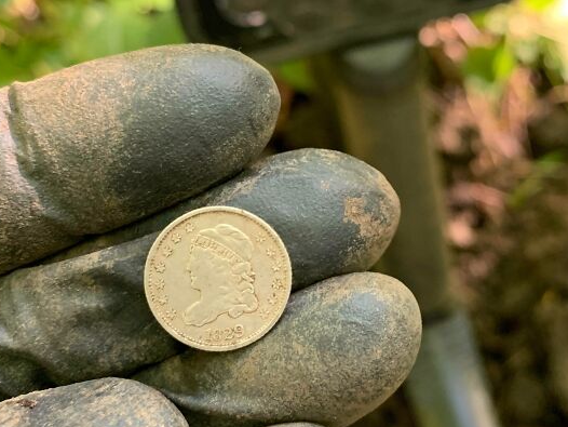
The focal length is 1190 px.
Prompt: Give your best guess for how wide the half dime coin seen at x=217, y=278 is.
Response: 16 mm

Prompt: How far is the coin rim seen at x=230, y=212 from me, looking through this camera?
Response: 126 mm

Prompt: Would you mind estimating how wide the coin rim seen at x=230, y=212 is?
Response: 15 mm

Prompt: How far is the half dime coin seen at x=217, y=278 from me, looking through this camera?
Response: 127 mm

